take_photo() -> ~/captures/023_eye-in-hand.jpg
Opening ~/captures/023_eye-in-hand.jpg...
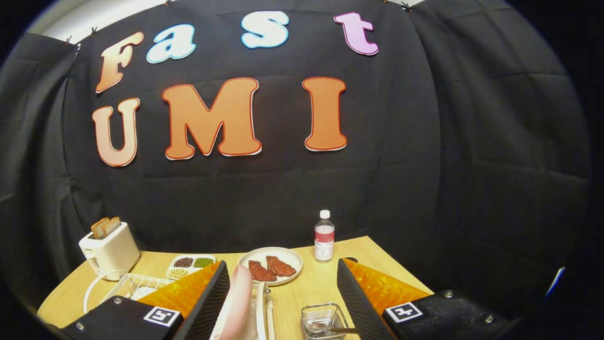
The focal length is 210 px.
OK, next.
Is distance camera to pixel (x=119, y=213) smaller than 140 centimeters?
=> Yes.
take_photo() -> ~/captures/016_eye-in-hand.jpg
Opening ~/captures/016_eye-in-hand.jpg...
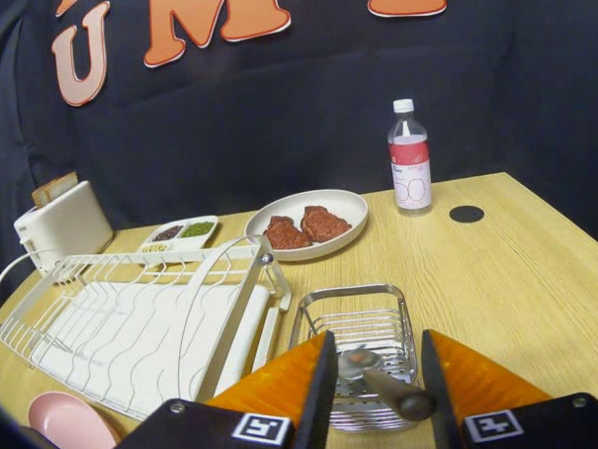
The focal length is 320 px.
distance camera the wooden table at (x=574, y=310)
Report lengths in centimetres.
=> About 19.4 centimeters.
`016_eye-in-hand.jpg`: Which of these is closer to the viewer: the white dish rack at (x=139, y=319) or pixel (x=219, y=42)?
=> The white dish rack at (x=139, y=319) is closer to the camera.
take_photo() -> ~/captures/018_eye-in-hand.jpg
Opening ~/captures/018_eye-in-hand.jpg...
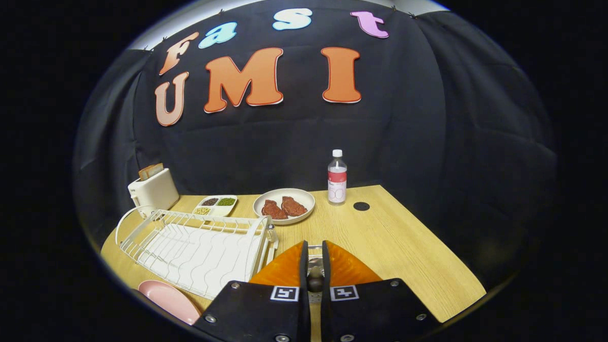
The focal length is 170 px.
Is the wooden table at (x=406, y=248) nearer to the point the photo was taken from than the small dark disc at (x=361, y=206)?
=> Yes.
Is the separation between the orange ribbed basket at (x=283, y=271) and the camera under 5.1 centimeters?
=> No.
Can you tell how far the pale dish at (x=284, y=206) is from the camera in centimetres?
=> Roughly 47.8 centimeters.
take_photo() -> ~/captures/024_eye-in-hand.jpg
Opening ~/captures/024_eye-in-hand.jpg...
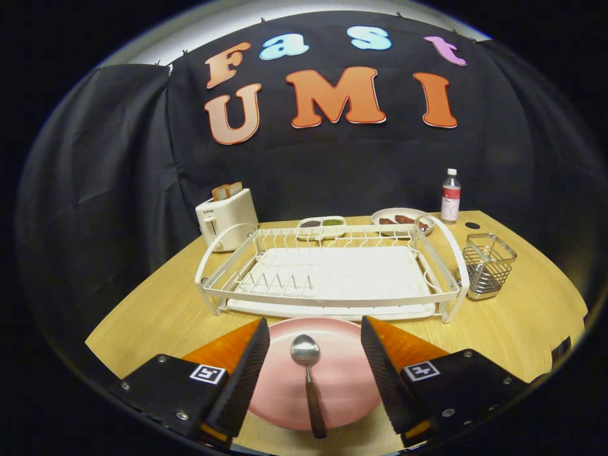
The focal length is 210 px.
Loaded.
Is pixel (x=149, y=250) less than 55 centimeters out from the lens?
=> No.
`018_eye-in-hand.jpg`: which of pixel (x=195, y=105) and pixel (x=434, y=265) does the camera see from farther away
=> Pixel (x=195, y=105) sits farther back.
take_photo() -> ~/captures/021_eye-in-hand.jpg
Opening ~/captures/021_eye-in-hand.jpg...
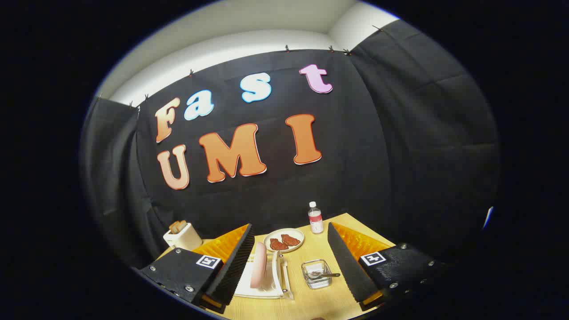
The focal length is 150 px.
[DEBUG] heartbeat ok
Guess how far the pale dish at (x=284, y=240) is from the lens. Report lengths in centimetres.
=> The pale dish at (x=284, y=240) sits about 56.0 centimeters away.
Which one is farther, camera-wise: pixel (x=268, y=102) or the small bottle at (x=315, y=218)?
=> Pixel (x=268, y=102) is more distant.
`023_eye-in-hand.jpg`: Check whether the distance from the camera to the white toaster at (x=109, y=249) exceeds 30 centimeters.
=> Yes.
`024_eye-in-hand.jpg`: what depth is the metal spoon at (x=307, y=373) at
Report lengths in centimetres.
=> It's about 18.0 centimeters away.
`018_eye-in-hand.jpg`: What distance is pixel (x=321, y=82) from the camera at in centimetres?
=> Roughly 52.6 centimeters.
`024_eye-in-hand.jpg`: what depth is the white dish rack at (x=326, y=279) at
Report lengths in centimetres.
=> About 37.3 centimeters.
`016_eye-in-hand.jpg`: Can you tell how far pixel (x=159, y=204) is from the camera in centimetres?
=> Depth: 74.7 centimeters.
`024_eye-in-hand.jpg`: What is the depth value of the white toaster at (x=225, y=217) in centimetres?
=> Roughly 52.3 centimeters.
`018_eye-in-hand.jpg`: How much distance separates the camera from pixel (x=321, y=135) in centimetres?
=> It's about 60.0 centimeters away.
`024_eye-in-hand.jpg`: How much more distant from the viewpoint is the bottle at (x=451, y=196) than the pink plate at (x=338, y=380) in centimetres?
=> Roughly 32.2 centimeters.
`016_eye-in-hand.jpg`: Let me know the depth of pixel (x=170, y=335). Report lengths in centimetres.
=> Looks like 31.8 centimeters.
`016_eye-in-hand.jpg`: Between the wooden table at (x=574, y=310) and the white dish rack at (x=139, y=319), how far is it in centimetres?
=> Straight line: 46.4 centimeters.
